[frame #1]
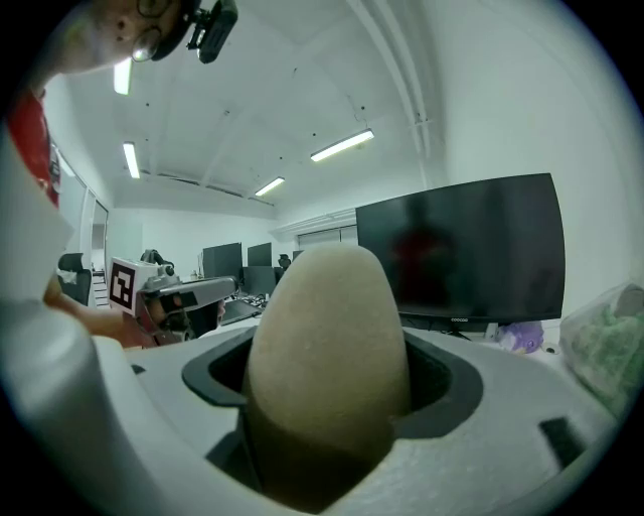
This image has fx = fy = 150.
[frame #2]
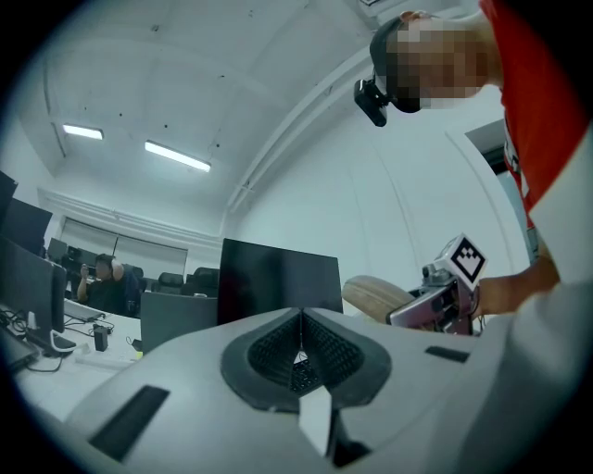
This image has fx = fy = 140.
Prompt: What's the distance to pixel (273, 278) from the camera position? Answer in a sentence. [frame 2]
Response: The depth at pixel (273, 278) is 53 cm.

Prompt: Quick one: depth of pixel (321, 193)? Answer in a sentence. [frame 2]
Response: The z-distance from the camera to pixel (321, 193) is 135 cm.

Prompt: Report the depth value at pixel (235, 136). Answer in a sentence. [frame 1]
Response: Along the camera's viewing axis, pixel (235, 136) is 234 cm out.

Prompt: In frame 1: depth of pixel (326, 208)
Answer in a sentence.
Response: The distance between the lens and pixel (326, 208) is 426 cm.

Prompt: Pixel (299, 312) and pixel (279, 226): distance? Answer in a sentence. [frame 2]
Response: A straight line from pixel (299, 312) to pixel (279, 226) would be 178 cm long.

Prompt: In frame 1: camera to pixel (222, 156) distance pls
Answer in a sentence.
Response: Measured from the camera, pixel (222, 156) is 289 cm away.

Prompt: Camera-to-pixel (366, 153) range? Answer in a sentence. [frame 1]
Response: Relative to the camera, pixel (366, 153) sits at a depth of 305 cm.

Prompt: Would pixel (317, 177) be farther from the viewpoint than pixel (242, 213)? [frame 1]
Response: no

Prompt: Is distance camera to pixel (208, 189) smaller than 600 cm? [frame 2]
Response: yes

